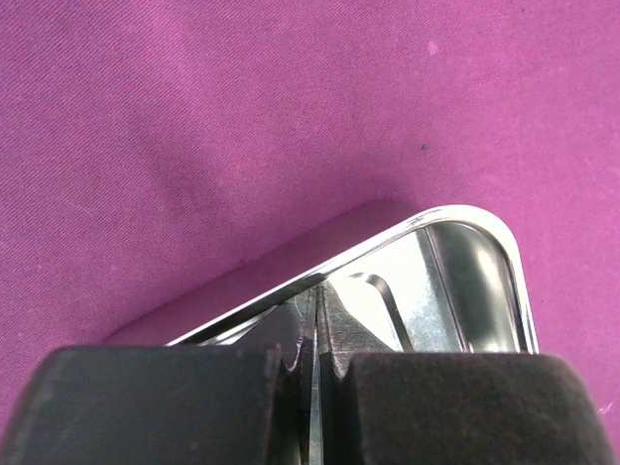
At what distance from the camera does the spot at [374, 206] appear? Answer: 14.9 cm
Checking: how far is the spot at [346, 198] from my camera right now? Answer: 14.7 cm
What is the distance between the camera and the spot at [232, 131]? Answer: 13.0 cm
the depth at the spot at [487, 263]? Answer: 14.0 cm
Estimate the camera's range to the spot at [205, 289]. Answer: 14.1 cm
For this image, is the spot at [103, 307] less than 30 cm away from the camera? Answer yes or no. Answer: yes
